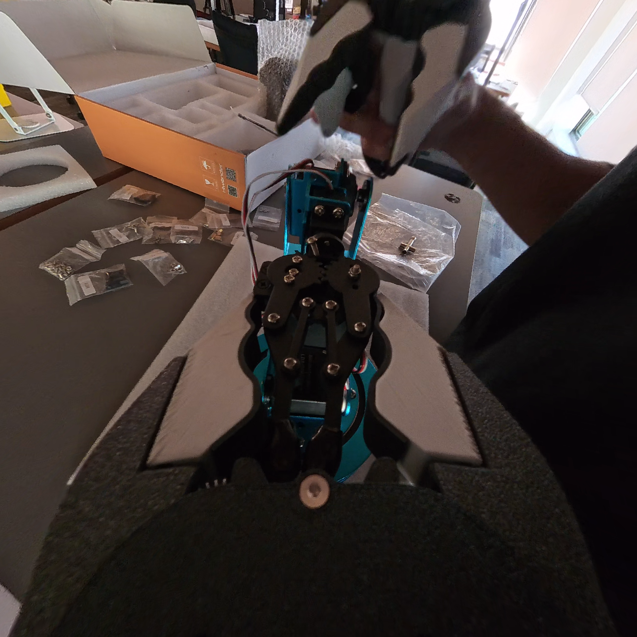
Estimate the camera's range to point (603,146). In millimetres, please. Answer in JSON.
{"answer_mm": 2648}
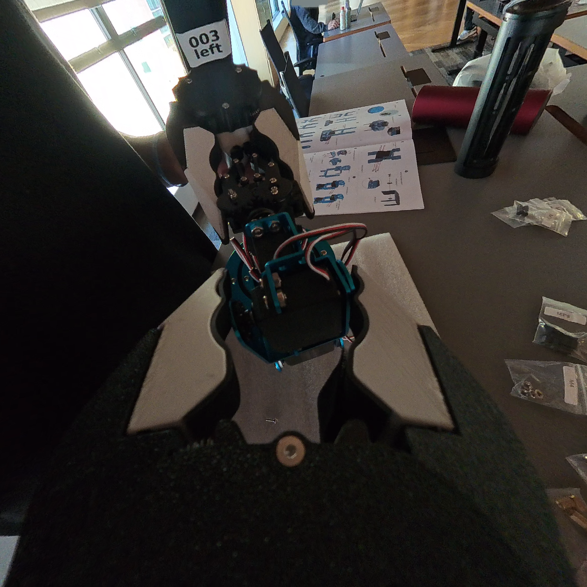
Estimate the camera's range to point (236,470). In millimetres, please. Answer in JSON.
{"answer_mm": 49}
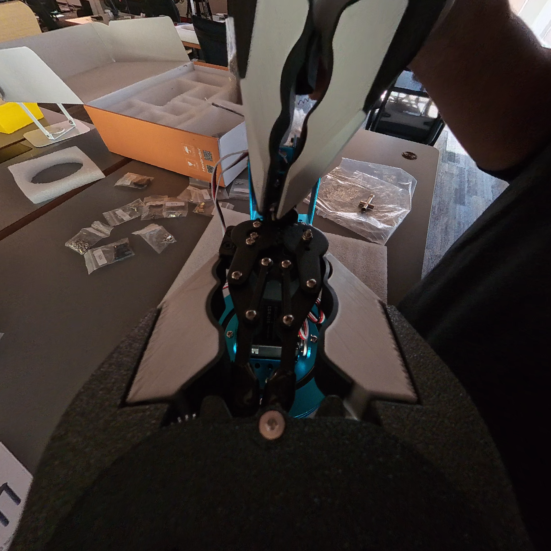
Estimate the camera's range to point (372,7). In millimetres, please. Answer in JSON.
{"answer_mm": 94}
